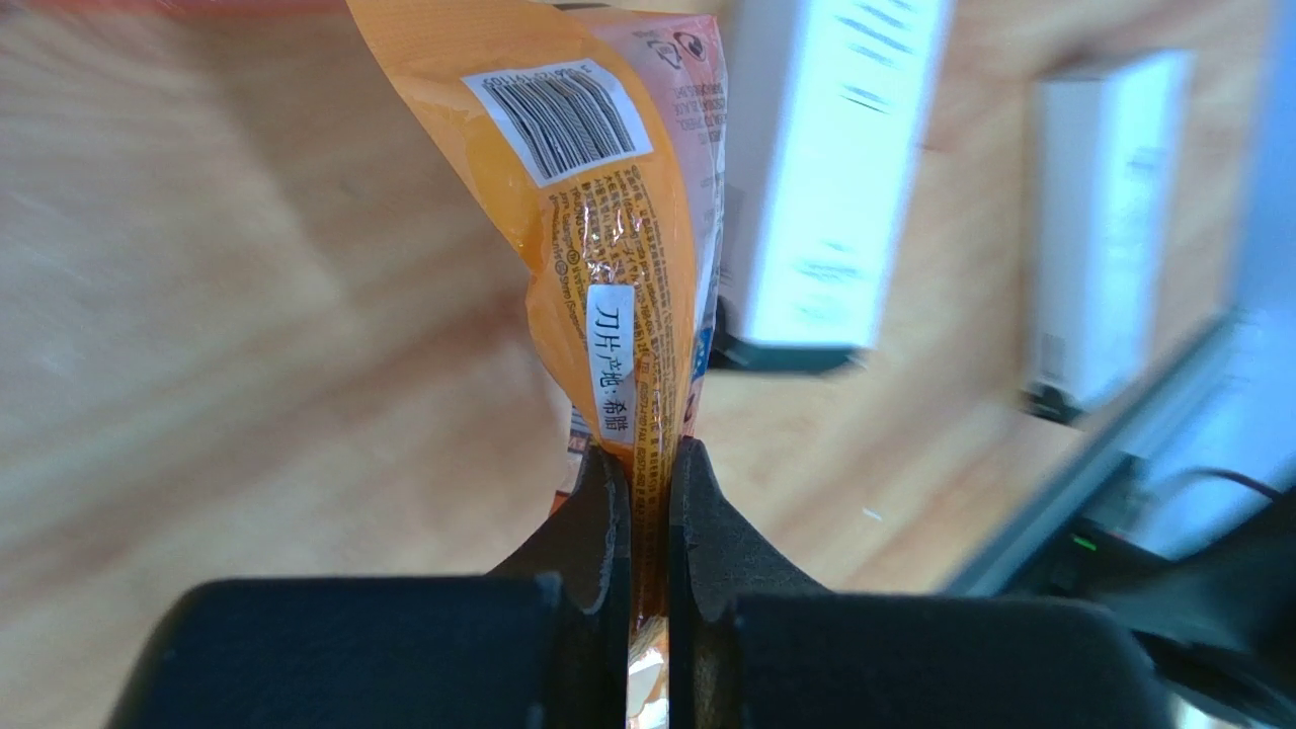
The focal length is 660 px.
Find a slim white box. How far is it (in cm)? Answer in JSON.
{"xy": [1114, 99], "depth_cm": 27.1}
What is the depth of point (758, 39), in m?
0.17
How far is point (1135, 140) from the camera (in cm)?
28.9
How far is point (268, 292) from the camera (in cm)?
14.6
